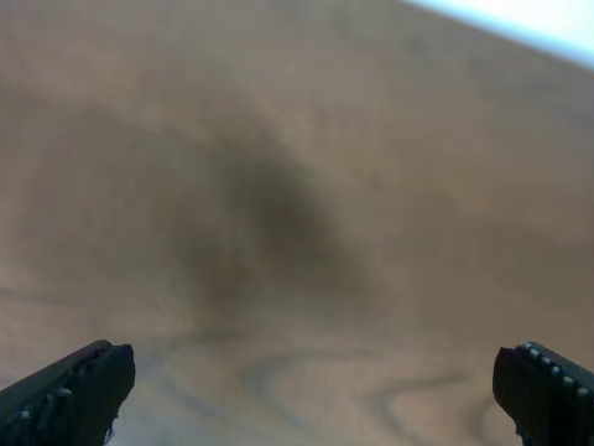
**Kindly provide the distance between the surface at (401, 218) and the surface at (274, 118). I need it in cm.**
17.6 cm

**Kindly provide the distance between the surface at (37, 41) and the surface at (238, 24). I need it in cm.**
21.1 cm

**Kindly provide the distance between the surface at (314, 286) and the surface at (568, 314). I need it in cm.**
28.9 cm

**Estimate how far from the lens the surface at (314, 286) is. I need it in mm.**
377 mm

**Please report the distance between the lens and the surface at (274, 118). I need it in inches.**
17.4 in

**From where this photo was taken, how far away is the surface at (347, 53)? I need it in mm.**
505 mm

